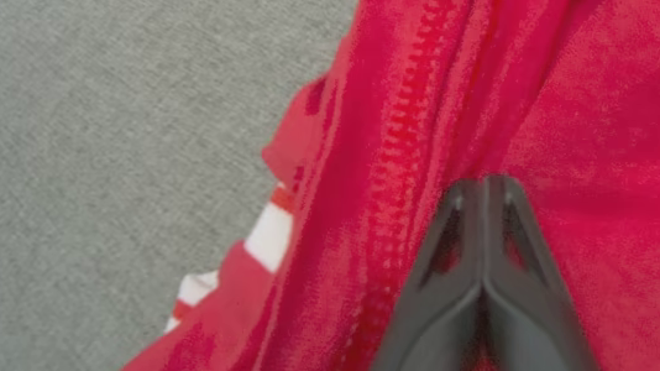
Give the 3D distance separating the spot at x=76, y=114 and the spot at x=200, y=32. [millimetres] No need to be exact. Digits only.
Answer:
44
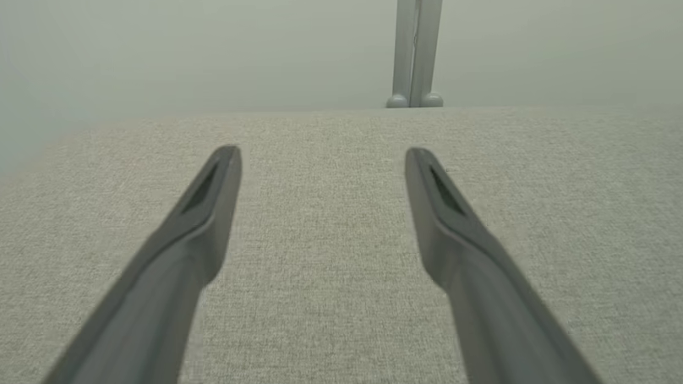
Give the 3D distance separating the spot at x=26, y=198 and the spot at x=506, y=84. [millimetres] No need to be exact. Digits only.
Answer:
760
